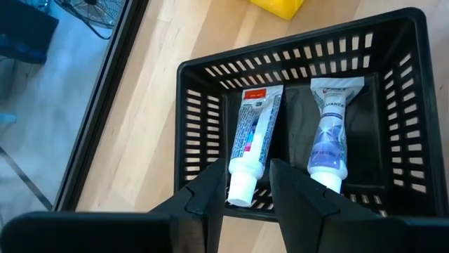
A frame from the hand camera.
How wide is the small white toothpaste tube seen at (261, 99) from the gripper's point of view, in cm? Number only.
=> 2.5
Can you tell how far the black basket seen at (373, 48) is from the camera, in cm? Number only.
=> 13.7
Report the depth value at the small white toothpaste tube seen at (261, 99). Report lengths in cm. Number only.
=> 19.1
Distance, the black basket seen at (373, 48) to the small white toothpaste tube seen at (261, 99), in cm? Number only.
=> 8.4
